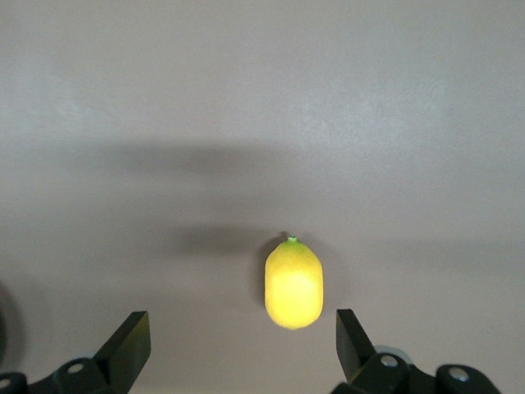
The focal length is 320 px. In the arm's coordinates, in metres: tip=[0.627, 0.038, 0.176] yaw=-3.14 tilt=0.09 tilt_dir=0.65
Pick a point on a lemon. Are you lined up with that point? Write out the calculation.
Lemon: at (294, 281)
Going straight down, the gripper lands at: (264, 226)
Gap right in the image ~ 0.031 m
Gap up in the image ~ -0.034 m
Image right, in the arm's axes = (cos(yaw), sin(yaw)) = (cos(-3.14), sin(-3.14)) = (-1.000, -0.002)
Image up, in the arm's axes = (-sin(yaw), cos(yaw)) = (0.002, -1.000)
Move = gap right * image right + gap up * image up = 0.031 * (-1.000, -0.002) + (-0.034) * (0.002, -1.000) = (-0.031, 0.034) m
Goal = tip + move = (0.627, 0.038) + (-0.031, 0.034) = (0.596, 0.072) m
Distance to move = sqrt((-0.031)**2 + 0.034**2) = 0.046 m
Lined up (within 0.02 m)? 0.046 >= 0.02, so no
